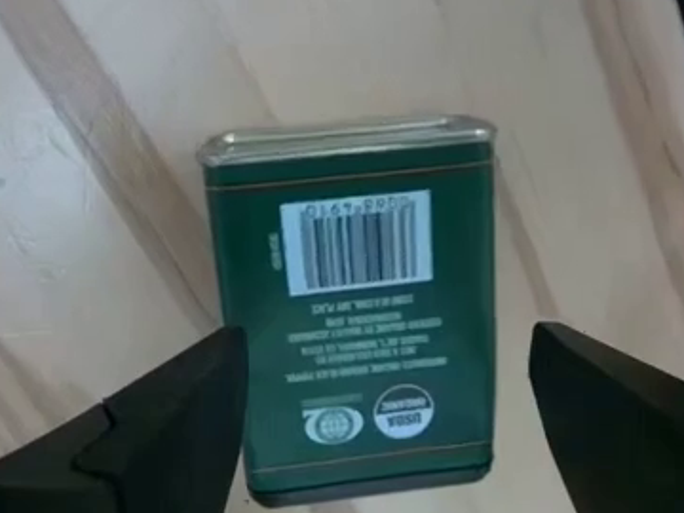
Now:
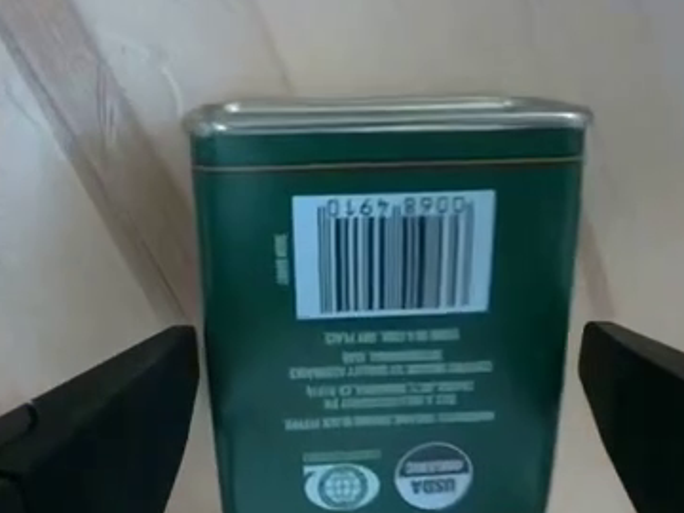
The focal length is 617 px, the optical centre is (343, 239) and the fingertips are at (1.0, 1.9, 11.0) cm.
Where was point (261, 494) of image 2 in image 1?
[271, 435]
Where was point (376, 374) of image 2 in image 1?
[353, 334]
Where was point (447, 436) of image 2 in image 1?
[411, 379]
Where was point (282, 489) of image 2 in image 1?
[287, 430]
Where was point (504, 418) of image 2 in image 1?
[454, 362]
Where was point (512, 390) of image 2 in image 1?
[458, 340]
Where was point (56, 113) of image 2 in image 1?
[92, 153]
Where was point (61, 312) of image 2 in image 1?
[101, 309]
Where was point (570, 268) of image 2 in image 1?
[492, 246]
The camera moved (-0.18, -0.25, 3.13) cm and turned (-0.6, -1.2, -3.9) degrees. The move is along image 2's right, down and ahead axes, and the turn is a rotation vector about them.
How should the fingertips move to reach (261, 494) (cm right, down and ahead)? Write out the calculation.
Match in image 1: (271, 435)
Lens distortion: small
With the camera's turn undone = (271, 435) rotated by (0.6, 1.2, 3.9) degrees = (271, 423)
Disparity in y = 423 − 494 = -71 px
Pixels from centre = 423 − 239 = 184 px
Depth = (focal length × move down − pixels from centre × move ahead) / disparity = (617 × (-0.25) − 184 × 3.13) / (-71) = (-154.25 − 575.92) / (-71) = -730.17 / (-71) = 10.3 cm
Right of the camera = (x − centre x) × depth / focal length = (261 − 343) × 10.3 / 617 = -1.4 cm
Down from the camera = (y − centre y) × depth / focal length = (494 − 239) × 10.3 / 617 = 4.3 cm
Offset = (right, down, depth) − fingertips = (-1.4, 4.3, 10.3) − (1.0, 1.9, 11.0) = (-2.4, 2.4, -0.7) cm
If I closed now, would that point be between the fingertips? no
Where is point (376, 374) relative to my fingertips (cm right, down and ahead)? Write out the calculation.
Match in image 1: (353, 334)
Lens distortion: small
With the camera's turn undone = (353, 334) rotated by (0.6, 1.2, 3.9) degrees = (360, 328)
Disparity in y = 328 − 374 = -46 px
Pixels from centre = 328 − 239 = 89 px
Depth = (focal length × move down − pixels from centre × move ahead) / disparity = (617 × (-0.25) − 89 × 3.13) / (-46) = (-154.25 − 278.57) / (-46) = -432.82 / (-46) = 9.4 cm
Right of the camera = (x − centre x) × depth / focal length = (376 − 343) × 9.4 / 617 = 0.5 cm
Down from the camera = (y − centre y) × depth / focal length = (374 − 239) × 9.4 / 617 = 2.1 cm
Offset = (right, down, depth) − fingertips = (0.5, 2.1, 9.4) − (1.0, 1.9, 11.0) = (-0.5, 0.2, -1.6) cm
If I closed now, would that point be between the fingertips? yes
